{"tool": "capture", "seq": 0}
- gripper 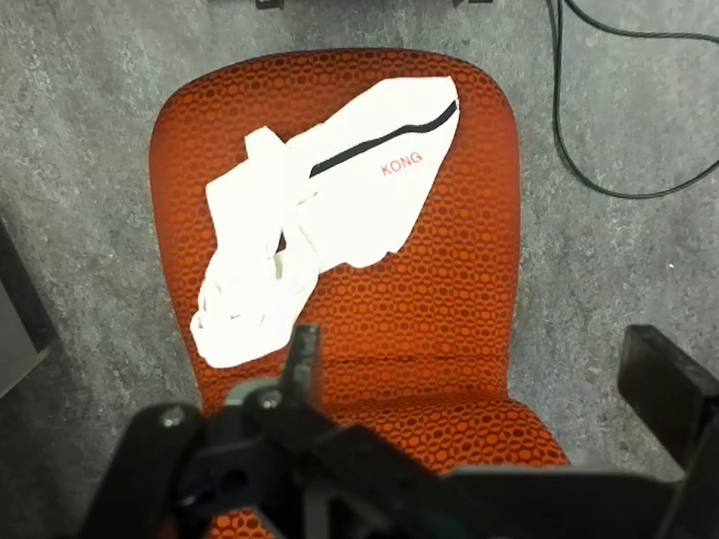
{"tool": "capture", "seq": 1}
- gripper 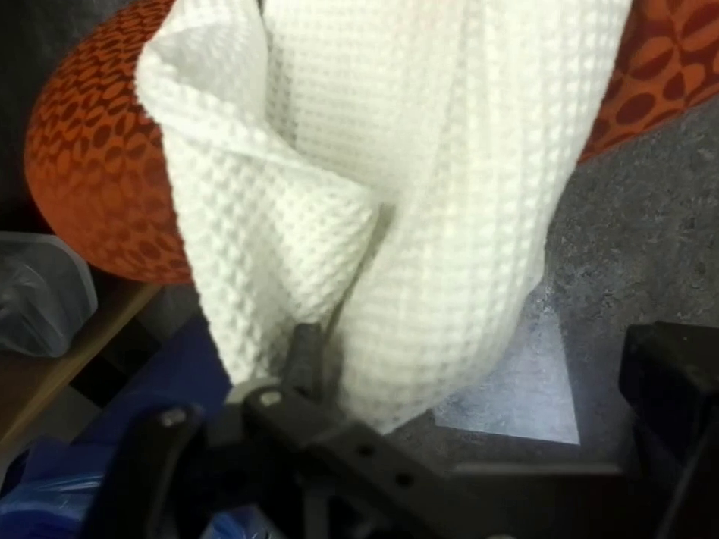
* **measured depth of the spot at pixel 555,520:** 8.5cm
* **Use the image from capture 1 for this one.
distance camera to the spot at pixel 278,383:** 12.1cm
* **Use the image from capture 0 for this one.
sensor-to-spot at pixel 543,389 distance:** 143.9cm
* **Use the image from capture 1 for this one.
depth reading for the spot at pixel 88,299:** 130.4cm
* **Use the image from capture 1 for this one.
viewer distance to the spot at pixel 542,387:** 147.8cm
